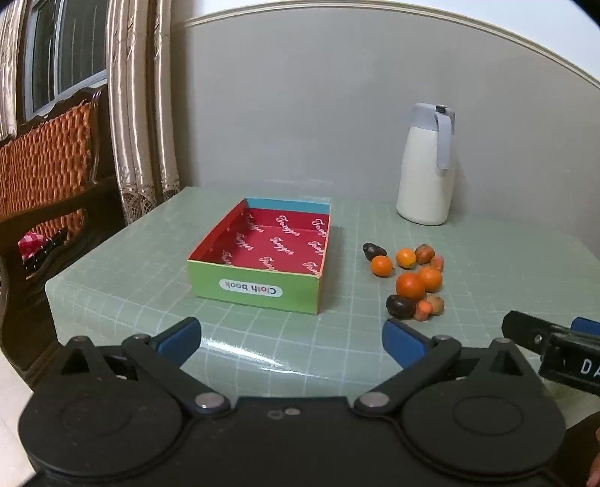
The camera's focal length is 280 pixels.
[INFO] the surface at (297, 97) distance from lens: 64.3 cm
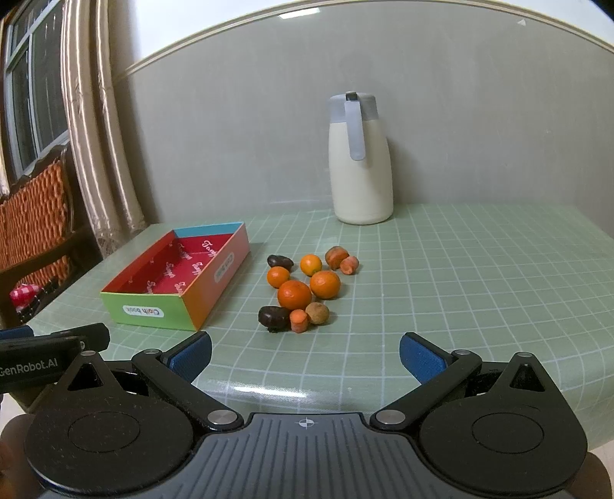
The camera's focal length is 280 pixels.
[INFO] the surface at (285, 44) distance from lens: 54.6 cm
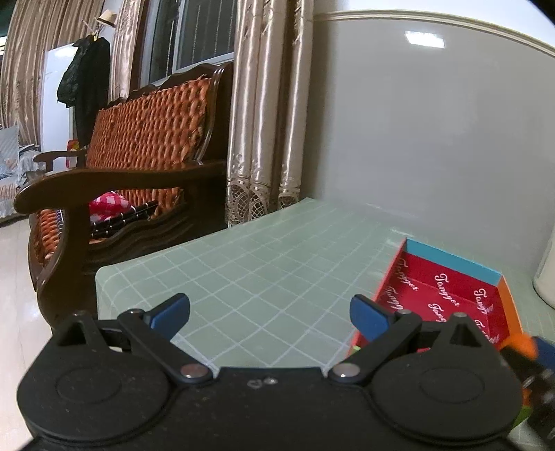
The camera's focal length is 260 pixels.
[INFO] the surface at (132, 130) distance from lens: 100.3 cm
